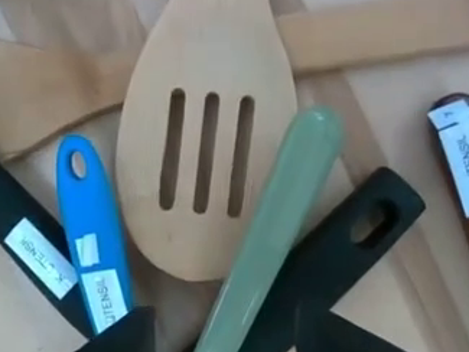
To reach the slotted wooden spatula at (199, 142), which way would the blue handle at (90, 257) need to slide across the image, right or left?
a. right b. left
a.
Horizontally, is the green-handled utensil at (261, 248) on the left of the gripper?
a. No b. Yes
a.
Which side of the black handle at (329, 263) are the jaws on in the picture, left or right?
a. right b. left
b.
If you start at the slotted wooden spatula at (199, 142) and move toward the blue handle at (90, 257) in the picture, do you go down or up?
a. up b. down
b.
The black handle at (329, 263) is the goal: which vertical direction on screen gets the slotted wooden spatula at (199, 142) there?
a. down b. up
a.
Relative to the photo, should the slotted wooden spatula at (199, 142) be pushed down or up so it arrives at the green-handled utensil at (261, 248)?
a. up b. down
b.
